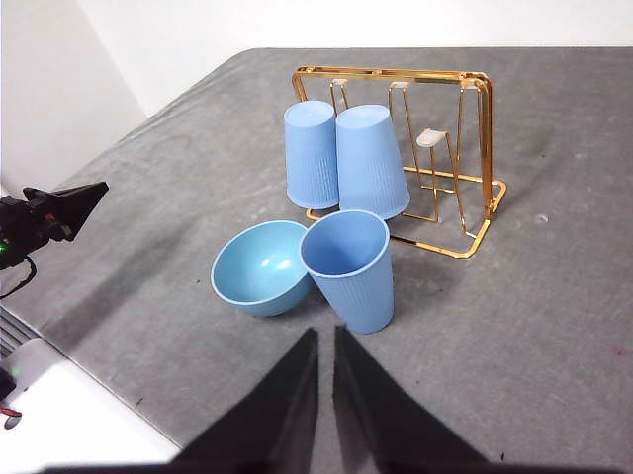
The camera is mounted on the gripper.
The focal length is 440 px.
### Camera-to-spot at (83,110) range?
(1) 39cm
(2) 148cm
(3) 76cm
2

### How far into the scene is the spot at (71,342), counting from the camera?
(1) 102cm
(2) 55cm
2

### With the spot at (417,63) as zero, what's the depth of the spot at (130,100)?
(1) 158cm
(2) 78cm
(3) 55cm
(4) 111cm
2

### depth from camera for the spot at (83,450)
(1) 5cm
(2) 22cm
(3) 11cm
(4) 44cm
4

